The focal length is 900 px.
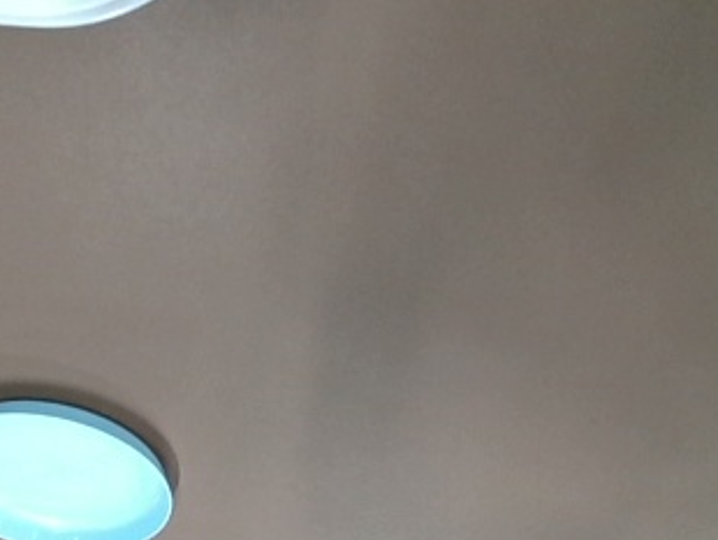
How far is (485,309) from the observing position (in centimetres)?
53.2

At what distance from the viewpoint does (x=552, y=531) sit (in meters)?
0.692

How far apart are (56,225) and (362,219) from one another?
168mm

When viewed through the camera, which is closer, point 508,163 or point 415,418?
point 508,163

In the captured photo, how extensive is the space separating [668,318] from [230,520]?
35.3cm

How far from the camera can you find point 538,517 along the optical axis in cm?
67.9

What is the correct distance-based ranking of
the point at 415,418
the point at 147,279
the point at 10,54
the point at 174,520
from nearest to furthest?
the point at 10,54 → the point at 147,279 → the point at 415,418 → the point at 174,520

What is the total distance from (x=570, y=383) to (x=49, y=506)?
1.311 feet

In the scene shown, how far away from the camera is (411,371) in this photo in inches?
22.32

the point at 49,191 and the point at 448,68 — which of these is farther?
the point at 49,191

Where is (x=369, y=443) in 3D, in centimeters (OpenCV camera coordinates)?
(0.7, 12.0, 61.7)

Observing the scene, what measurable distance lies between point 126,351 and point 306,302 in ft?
0.405

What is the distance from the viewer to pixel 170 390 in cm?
57.8

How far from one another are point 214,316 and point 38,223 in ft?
0.382

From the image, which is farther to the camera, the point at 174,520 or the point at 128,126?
the point at 174,520

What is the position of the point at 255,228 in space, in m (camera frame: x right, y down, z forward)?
(-0.057, -0.022, 0.489)

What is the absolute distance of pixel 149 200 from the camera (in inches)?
18.74

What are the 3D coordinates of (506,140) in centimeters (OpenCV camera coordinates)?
(7.0, -6.2, 45.6)

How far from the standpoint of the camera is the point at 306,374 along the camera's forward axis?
56.8 centimetres

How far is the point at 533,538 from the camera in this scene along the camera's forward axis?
700mm

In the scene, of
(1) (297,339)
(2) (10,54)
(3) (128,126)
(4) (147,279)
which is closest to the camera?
(2) (10,54)

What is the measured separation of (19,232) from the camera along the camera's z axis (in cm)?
48.9
